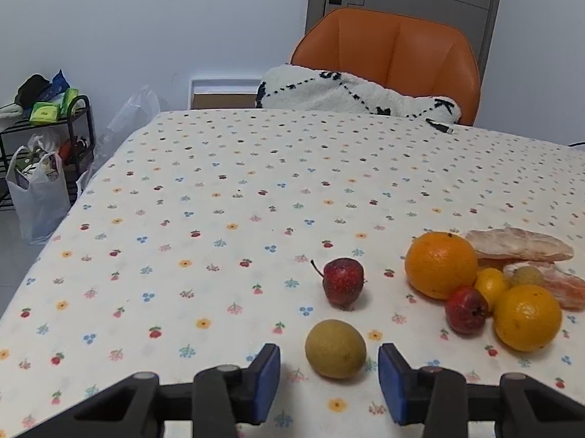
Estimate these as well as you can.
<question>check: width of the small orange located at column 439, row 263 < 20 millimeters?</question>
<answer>no</answer>
